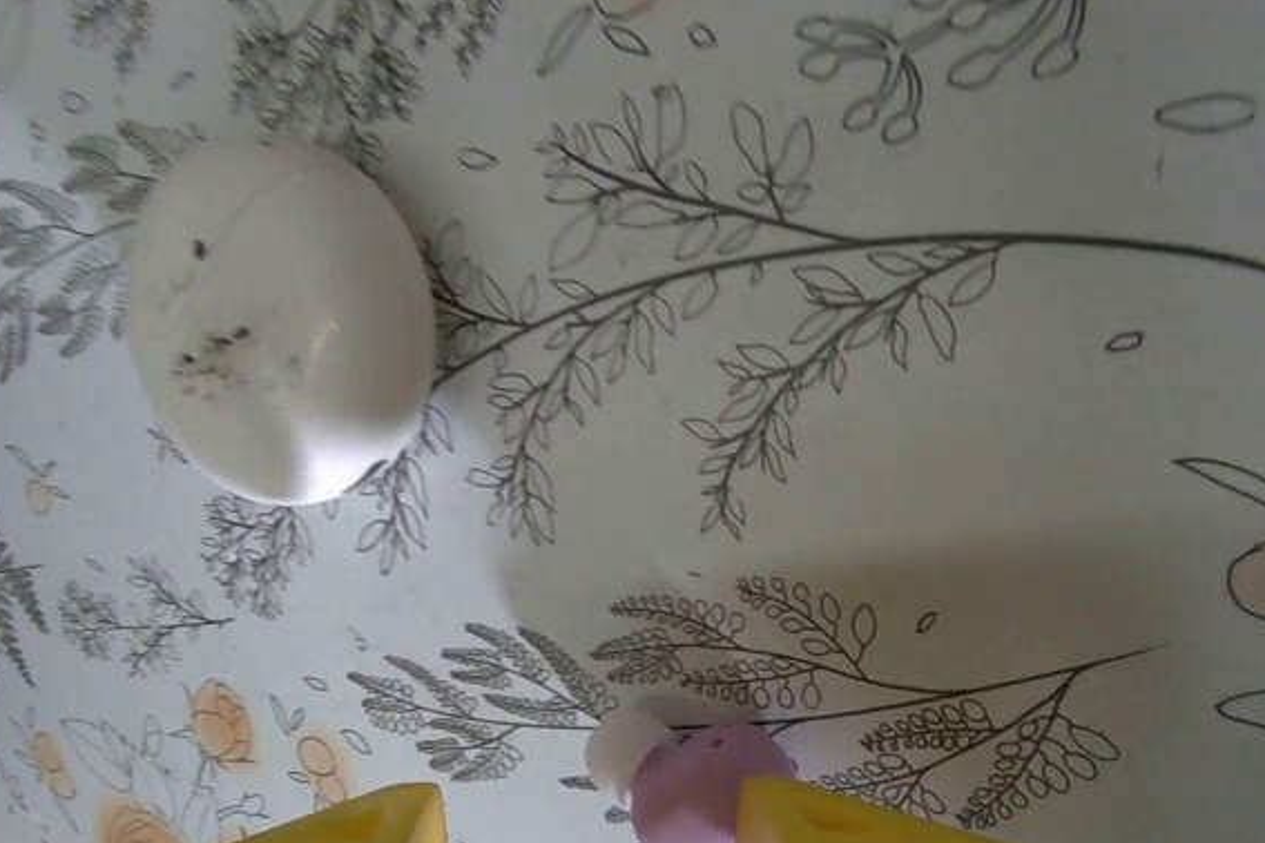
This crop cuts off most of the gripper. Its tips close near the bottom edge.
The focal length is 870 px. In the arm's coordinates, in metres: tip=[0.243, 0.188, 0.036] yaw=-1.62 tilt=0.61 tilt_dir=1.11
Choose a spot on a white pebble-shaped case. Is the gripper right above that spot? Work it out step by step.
White pebble-shaped case: at (284, 315)
Where the gripper would land: (660, 760)
Error right in the image: about -0.043 m
Error up in the image: about 0.053 m
Image right, in the arm's axes = (cos(yaw), sin(yaw)) = (cos(-1.62), sin(-1.62)) = (-0.049, -0.999)
Image up, in the arm's axes = (-sin(yaw), cos(yaw)) = (0.999, -0.049)
Move = error right * image right + error up * image up = -0.043 * (-0.049, -0.999) + 0.053 * (0.999, -0.049) = (0.055, 0.040) m
New position = tip + move = (0.243, 0.188) + (0.055, 0.040) = (0.298, 0.228) m
Length of the move = sqrt(0.055^2 + 0.040^2) = 0.068 m
Lined up (within 0.02 m)? 0.068 >= 0.02, so no
